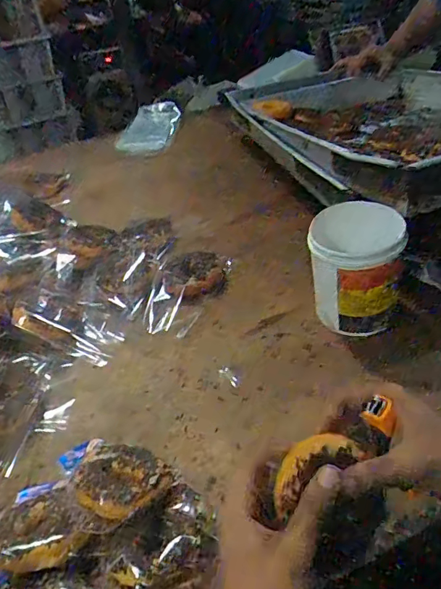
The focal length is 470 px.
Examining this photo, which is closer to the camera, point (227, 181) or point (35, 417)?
point (35, 417)

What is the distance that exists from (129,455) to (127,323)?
232 millimetres

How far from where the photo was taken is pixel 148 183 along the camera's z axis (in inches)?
46.94

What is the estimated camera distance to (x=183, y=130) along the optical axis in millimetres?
1095

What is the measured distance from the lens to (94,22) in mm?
1162

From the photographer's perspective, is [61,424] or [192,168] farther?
[192,168]

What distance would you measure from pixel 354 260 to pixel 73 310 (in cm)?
38.1

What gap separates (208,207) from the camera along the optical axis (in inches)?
46.96

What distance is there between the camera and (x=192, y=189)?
46.39 inches

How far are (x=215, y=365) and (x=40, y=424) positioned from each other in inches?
8.27

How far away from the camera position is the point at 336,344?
22.71 inches

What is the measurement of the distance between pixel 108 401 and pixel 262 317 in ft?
0.75

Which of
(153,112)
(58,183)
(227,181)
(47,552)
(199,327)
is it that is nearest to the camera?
(47,552)

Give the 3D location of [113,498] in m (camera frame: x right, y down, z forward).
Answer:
(-0.089, 0.170, 0.394)

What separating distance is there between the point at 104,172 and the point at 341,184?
703 mm

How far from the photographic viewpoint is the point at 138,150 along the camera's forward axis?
113.9 centimetres

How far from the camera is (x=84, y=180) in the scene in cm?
115.2

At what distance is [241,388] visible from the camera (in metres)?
0.54

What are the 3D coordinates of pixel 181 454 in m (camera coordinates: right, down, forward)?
(-0.040, 0.164, 0.485)

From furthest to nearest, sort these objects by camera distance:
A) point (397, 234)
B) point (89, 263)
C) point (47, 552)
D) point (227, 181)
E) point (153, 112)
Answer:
1. point (153, 112)
2. point (227, 181)
3. point (89, 263)
4. point (397, 234)
5. point (47, 552)

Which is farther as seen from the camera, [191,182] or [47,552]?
[191,182]

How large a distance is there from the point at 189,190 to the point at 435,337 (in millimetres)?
784

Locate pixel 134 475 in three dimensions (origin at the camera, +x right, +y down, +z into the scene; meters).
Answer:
(-0.076, 0.159, 0.415)
